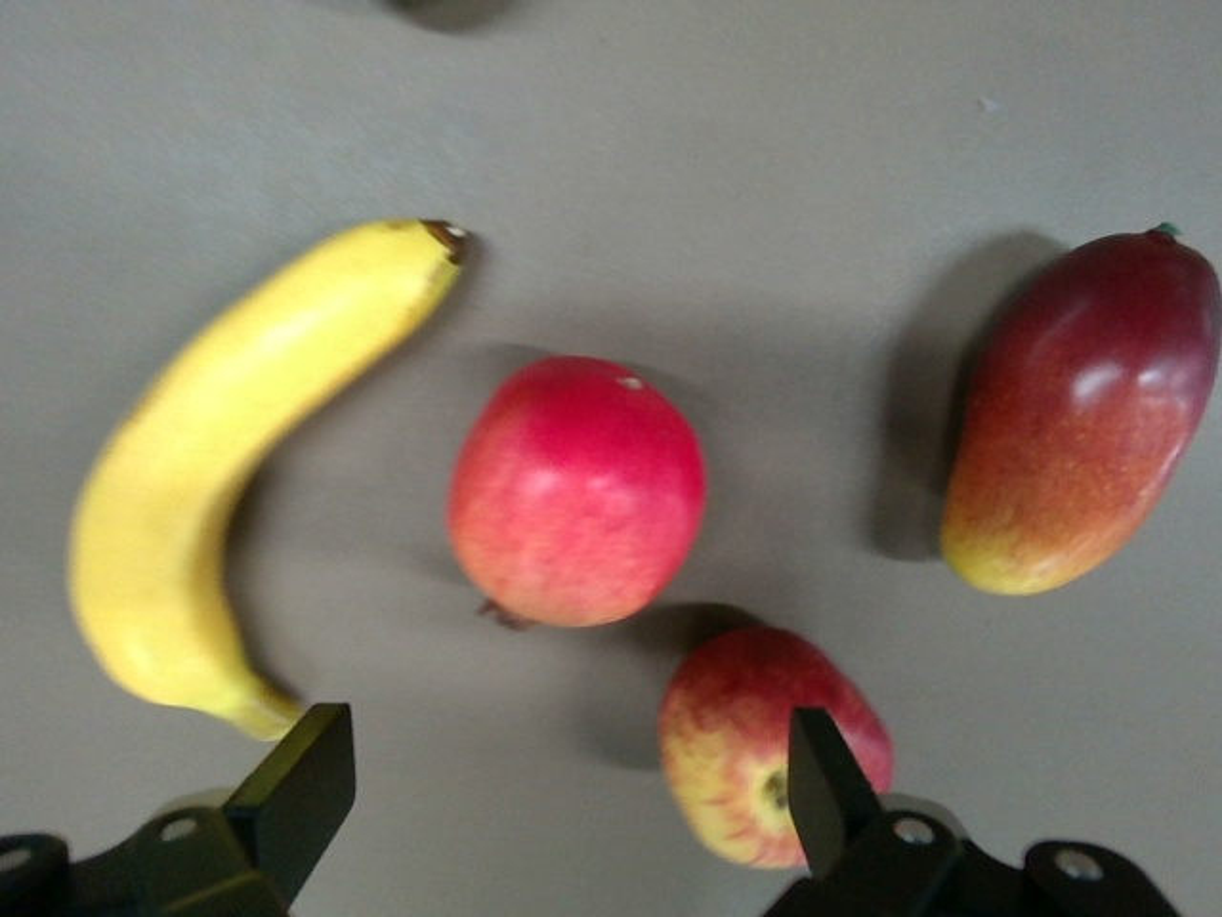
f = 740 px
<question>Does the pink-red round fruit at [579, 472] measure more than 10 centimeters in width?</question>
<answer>No.</answer>
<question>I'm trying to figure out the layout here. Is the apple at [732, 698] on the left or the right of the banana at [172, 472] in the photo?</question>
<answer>Right.</answer>
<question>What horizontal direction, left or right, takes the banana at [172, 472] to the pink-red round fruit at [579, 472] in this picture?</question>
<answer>Right.</answer>
